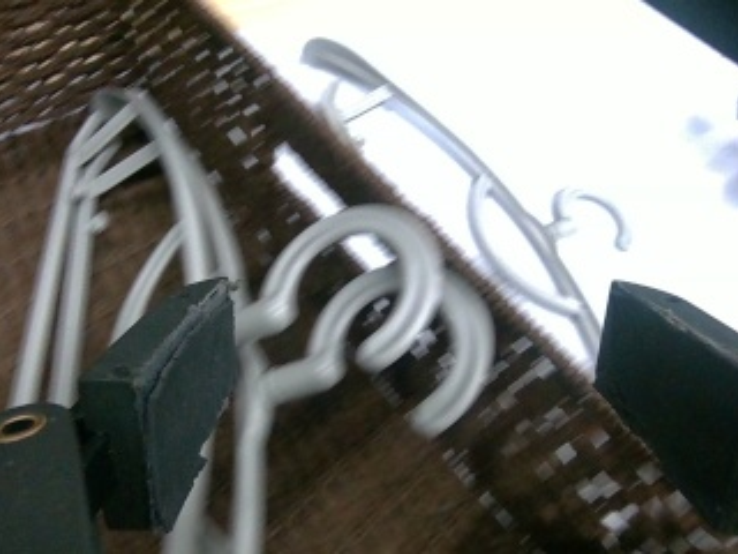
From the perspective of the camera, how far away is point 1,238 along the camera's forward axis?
0.861ft

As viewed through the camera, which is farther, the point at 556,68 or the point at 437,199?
the point at 556,68

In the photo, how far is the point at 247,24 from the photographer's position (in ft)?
1.41

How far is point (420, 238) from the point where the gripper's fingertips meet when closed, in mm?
59

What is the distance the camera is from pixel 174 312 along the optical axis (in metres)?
0.08

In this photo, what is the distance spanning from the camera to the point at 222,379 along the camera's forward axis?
9.3 centimetres

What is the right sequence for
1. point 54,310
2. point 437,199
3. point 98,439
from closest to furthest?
point 98,439 → point 54,310 → point 437,199

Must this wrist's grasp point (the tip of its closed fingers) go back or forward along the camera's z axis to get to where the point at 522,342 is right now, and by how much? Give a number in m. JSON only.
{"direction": "forward", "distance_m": 0.056}

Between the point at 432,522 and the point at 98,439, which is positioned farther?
the point at 432,522

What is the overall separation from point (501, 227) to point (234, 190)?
0.603 feet

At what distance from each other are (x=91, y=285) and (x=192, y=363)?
0.21 meters

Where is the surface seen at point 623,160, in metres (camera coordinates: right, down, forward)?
(0.219, -0.100, 0.426)

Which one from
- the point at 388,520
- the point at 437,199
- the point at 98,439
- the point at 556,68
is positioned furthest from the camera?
the point at 556,68

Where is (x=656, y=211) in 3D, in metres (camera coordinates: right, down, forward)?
(0.231, -0.053, 0.398)

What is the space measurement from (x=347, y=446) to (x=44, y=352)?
0.491ft

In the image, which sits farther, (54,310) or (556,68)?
(556,68)

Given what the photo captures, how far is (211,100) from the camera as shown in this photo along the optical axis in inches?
9.99

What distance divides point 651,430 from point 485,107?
38.5 cm

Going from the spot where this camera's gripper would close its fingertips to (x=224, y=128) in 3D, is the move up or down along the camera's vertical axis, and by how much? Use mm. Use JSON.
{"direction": "up", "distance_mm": 84}

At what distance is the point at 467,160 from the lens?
1.234ft

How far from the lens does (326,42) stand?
389 mm

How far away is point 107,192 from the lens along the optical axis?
11.32 inches

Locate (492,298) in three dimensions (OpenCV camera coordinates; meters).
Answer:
(0.042, 0.007, 0.168)

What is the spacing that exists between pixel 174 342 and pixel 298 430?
17.7 cm

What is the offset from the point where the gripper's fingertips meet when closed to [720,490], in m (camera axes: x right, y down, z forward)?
(0.039, 0.022, -0.044)

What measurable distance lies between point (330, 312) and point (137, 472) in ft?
0.39

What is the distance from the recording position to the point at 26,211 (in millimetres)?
274
